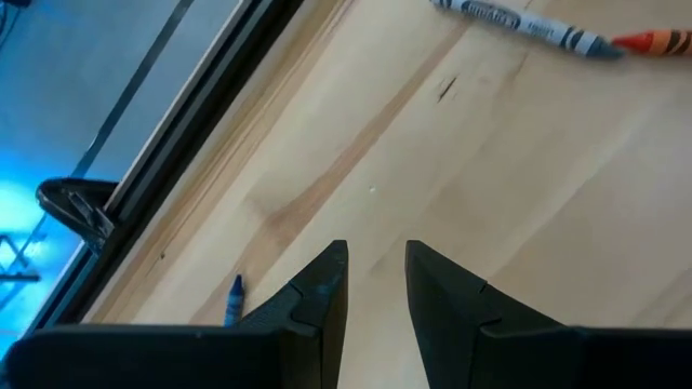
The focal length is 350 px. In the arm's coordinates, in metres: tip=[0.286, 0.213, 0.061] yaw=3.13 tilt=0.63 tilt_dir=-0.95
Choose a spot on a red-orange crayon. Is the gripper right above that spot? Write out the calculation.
Red-orange crayon: at (656, 42)
Spot straight below the gripper: (426, 254)
Gap right in the picture ≈ 0.098 m
Gap up in the picture ≈ 0.085 m
Picture right, in the arm's axes = (cos(yaw), sin(yaw)) = (cos(3.13), sin(3.13)) = (-1.000, 0.012)
Picture up, in the arm's axes = (-sin(yaw), cos(yaw)) = (-0.012, -1.000)
Move = gap right · picture right + gap up · picture up = 0.098 · (-1.000, 0.012) + 0.085 · (-0.012, -1.000) = (-0.099, -0.084) m
Target = tip + move = (0.286, 0.213) + (-0.099, -0.084) = (0.187, 0.129) m
Distance to move = √((-0.099)² + (-0.084)²) = 0.130 m
Lined up (within 0.02 m)? 0.130 ≥ 0.02, so no
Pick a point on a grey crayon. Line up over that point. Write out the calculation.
Grey crayon: at (560, 34)
Spot straight below the gripper: (426, 254)
Gap right in the picture ≈ 0.065 m
Gap up in the picture ≈ 0.097 m
Picture right, in the arm's axes = (cos(yaw), sin(yaw)) = (cos(3.13), sin(3.13)) = (-1.000, 0.012)
Picture up, in the arm's axes = (-sin(yaw), cos(yaw)) = (-0.012, -1.000)
Move = gap right · picture right + gap up · picture up = 0.065 · (-1.000, 0.012) + 0.097 · (-0.012, -1.000) = (-0.066, -0.096) m
Target = tip + move = (0.286, 0.213) + (-0.066, -0.096) = (0.220, 0.117) m
Distance to move = √((-0.066)² + (-0.096)²) = 0.116 m
Lined up before the move (within 0.02 m)? 0.116 ≥ 0.02, so no
